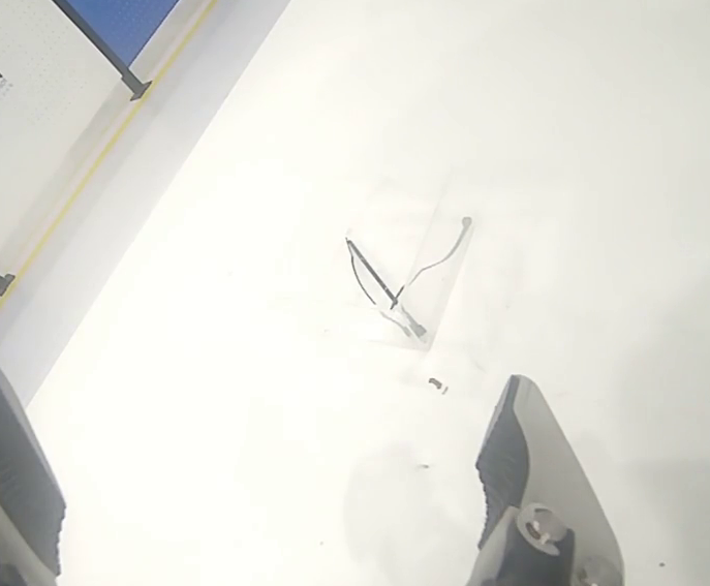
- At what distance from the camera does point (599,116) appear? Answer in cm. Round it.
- Around 32 cm
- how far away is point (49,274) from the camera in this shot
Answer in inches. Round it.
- Around 92 in
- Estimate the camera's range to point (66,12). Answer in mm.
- Around 2655 mm
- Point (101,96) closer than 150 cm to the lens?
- No
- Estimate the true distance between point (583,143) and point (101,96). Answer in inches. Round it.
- Around 129 in
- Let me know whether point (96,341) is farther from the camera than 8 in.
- Yes
